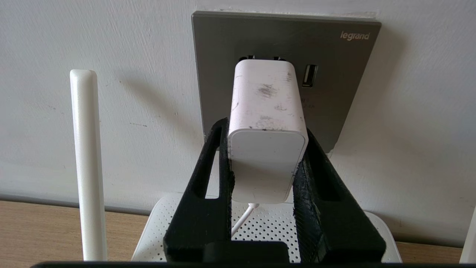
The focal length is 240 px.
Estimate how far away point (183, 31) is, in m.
0.142
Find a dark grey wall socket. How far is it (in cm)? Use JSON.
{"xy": [324, 44], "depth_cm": 12.6}
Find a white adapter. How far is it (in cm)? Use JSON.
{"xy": [266, 130], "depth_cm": 9.1}
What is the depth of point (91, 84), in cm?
15.1
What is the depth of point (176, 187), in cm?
24.3
